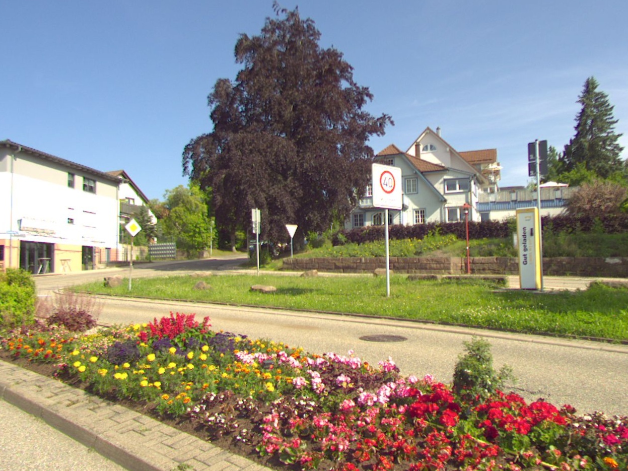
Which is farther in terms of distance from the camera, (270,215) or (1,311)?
(270,215)

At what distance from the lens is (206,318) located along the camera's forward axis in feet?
39.1

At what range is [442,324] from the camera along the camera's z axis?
953cm

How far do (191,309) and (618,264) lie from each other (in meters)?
19.5

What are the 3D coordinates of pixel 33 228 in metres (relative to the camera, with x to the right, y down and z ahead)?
(-20.38, -0.47, 37.10)

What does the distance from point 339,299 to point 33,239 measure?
106 feet

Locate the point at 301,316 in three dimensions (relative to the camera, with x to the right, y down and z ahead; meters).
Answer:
(-0.27, 1.83, 11.62)

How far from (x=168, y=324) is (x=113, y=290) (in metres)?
8.52

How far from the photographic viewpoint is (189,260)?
50736 millimetres

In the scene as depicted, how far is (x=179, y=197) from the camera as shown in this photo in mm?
54434

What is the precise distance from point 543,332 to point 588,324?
789 mm

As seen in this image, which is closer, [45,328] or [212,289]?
[45,328]

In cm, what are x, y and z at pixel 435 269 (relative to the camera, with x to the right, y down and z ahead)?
(639, 174, 2609)

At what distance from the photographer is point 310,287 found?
49.8 ft

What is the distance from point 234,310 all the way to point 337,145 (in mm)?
20810

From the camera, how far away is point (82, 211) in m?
42.9

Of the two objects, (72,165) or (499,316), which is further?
(72,165)

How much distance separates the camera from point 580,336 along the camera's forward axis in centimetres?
793

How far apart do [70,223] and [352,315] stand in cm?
3721

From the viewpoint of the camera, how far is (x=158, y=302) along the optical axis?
15.6 m

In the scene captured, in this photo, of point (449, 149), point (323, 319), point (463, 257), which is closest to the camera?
point (323, 319)

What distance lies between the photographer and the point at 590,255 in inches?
950

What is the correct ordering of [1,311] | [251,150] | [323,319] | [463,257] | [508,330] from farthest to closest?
[251,150], [463,257], [323,319], [508,330], [1,311]
